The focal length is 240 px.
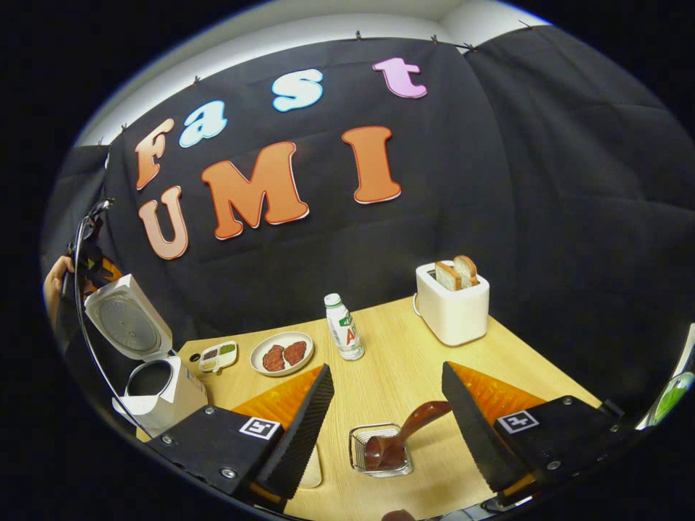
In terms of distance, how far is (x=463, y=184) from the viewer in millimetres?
716

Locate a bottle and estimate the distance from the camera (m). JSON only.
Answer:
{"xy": [344, 327], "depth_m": 0.501}

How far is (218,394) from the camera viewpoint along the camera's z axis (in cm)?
46.8

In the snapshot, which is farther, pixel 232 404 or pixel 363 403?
pixel 232 404

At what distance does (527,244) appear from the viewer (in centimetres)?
67.2

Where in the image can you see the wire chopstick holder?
(359, 454)

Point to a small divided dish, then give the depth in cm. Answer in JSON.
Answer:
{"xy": [218, 355], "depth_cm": 65.1}

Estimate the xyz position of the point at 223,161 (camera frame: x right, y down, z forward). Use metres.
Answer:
(-0.459, -0.399, 0.672)

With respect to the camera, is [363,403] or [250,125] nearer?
[363,403]

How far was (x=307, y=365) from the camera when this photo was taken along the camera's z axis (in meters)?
0.554

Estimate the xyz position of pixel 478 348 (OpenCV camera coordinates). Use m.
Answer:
(0.289, 0.228, 0.428)

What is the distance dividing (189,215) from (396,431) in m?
0.980

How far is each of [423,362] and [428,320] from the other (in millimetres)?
142

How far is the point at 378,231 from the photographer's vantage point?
772 millimetres

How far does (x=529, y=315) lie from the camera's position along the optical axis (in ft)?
2.261

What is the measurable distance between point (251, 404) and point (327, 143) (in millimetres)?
778

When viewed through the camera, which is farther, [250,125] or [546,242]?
[250,125]

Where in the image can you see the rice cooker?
(158,395)

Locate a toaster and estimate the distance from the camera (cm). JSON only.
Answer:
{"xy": [452, 307], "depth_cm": 42.0}

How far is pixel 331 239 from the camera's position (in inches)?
30.71

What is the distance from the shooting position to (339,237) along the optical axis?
77.8 centimetres

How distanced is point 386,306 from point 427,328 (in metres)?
0.211

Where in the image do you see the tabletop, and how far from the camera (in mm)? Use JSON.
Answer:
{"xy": [516, 365], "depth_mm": 331}
